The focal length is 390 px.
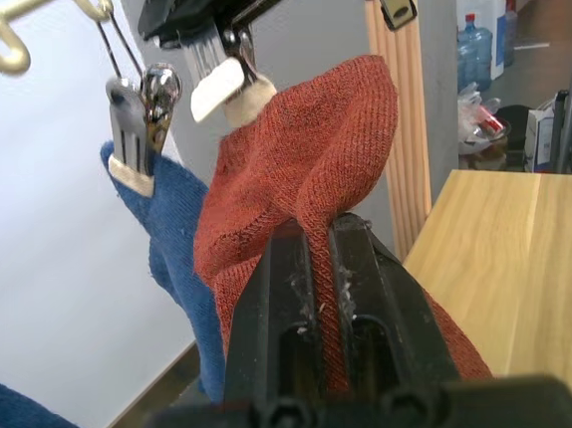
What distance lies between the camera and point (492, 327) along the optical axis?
276mm

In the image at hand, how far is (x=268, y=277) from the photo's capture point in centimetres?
7.6

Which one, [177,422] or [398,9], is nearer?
[177,422]

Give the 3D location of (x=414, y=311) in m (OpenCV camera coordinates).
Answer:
(0.022, 0.016, 0.067)

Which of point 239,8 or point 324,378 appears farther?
point 239,8

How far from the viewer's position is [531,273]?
0.302 m

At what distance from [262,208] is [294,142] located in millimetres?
20

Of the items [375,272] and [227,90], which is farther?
[227,90]

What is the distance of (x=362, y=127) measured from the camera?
0.097 m

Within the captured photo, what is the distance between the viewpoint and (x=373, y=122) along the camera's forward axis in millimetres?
98

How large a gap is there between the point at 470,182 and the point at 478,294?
14.2 cm

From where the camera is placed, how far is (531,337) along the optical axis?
263mm

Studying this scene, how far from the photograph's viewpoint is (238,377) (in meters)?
0.064

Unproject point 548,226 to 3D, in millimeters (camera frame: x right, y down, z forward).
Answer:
(226, 11, 332)

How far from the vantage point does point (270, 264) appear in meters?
0.080

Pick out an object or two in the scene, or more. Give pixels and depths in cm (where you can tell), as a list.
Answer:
- blue sock (170, 227)
- rust-red sock (309, 168): 10.6 cm
- clip (223, 69): 12.7 cm

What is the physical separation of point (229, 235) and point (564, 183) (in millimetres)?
375

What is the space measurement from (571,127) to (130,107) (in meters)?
1.034
